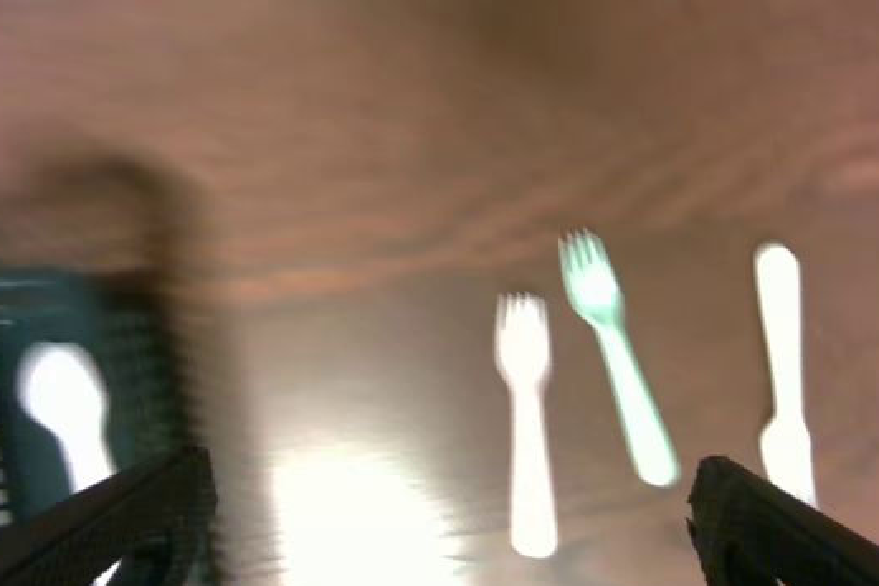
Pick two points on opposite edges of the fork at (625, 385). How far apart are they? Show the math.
Physical size ≈ 16.4 cm
Edge pixels: (574, 233), (659, 486)
Size in pixels = √((659 − 574)² + (486 − 233)²) = 267 px
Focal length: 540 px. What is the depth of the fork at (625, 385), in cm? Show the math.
Depth = focal length × physical size / size in pixels = 540 × 16.4 / 267 = 33.2 cm
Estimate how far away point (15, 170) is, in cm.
30.9
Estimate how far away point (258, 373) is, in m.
0.319
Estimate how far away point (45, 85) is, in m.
0.306
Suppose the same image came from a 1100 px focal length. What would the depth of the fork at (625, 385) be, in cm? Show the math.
Depth = focal length × physical size / size in pixels = 1100 × 16.4 / 267 = 67.6 cm
